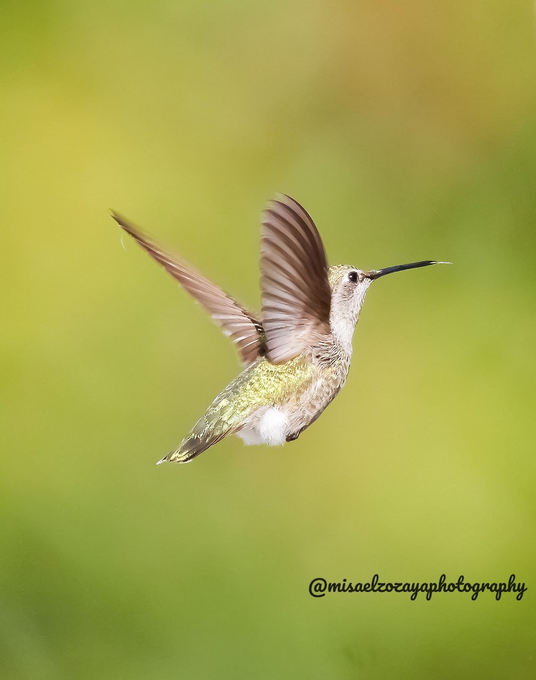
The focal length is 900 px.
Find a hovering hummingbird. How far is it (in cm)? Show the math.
Location: (278, 334)
Endpoints: (248, 443), (308, 215)
Span in pixels = sqrt((308 - 248)**2 + (443 - 215)**2) = 236 px
Real span ~ 6.3 cm
Depth = focal length * real span / span in pixels = 900 * 6.3 / 236 = 24.0 cm
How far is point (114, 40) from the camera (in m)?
0.283
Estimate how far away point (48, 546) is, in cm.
27.9
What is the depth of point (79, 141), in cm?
28.2
